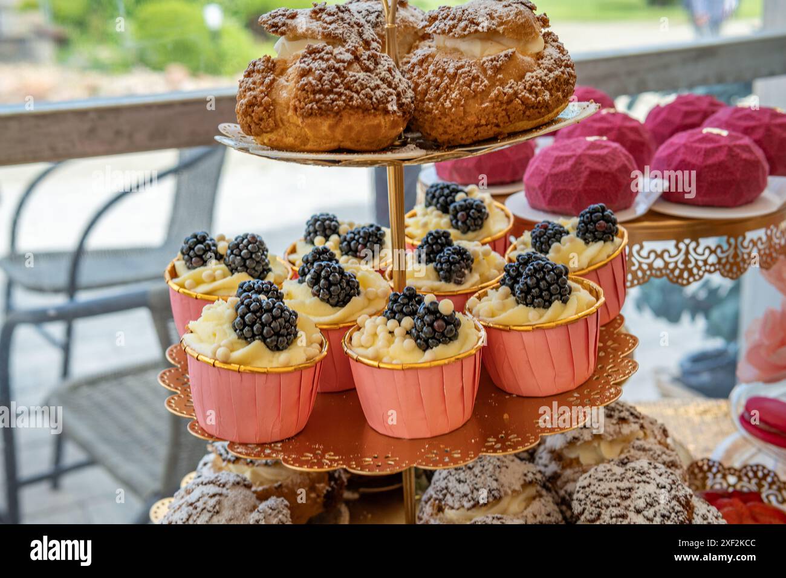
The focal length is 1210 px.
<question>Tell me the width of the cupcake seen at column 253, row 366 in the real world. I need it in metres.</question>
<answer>0.065</answer>
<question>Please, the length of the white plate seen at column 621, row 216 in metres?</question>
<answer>0.101</answer>
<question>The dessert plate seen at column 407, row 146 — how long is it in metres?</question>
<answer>0.178</answer>
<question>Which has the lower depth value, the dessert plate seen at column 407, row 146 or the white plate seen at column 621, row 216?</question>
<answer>dessert plate</answer>
